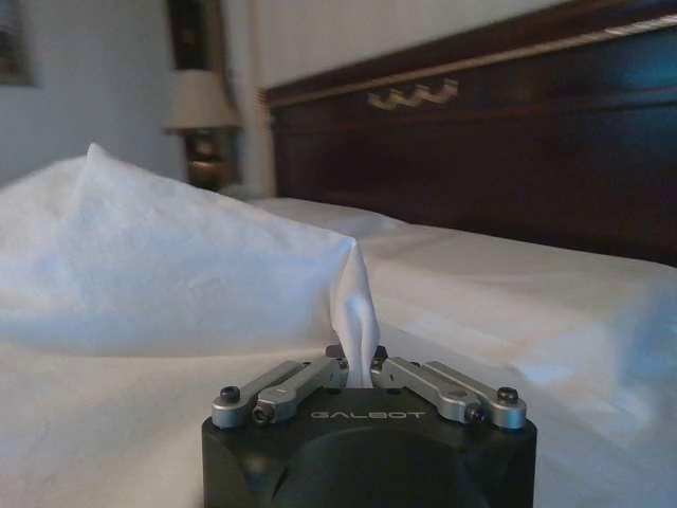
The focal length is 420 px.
### Please compute the straight-line distance between the point at (226, 162) and the point at (644, 18). Give it in millimetres. No need to be exact.
2033 millimeters

### Would you say the point at (106, 82) sits under 7300 millimeters away from the camera?
Yes

### What's the depth of the point at (638, 431) in this frame, in millimetres? No need to be exact.
477 millimeters

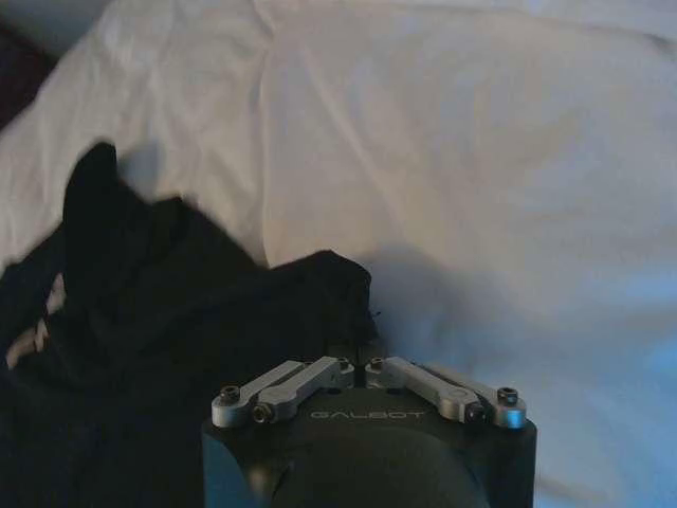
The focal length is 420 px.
### Please compute the straight-line distance between the point at (225, 225) and the shirt @ (160, 319). Give it in millimetres. No need to be exact.
105 millimeters

### Would you say the shirt @ (160, 319) sits under 500 millimeters away from the camera?
Yes

### What's the depth of the point at (116, 475) in this frame, in millimetres? No need to be exact.
330 millimeters

